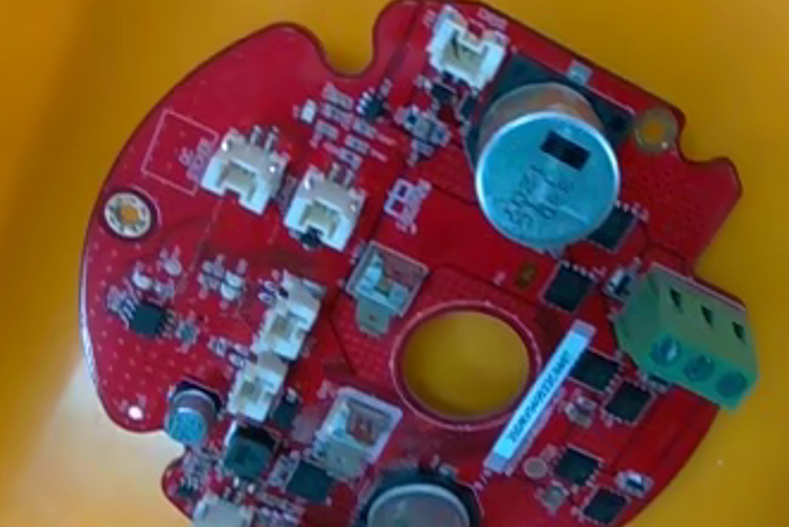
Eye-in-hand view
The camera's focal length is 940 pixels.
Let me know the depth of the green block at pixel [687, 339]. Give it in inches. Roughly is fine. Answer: 5 inches
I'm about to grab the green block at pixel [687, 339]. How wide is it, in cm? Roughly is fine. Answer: 2 centimetres
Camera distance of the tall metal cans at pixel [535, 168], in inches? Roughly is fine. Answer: 4 inches
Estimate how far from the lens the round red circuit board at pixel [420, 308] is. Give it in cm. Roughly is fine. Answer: 13 centimetres
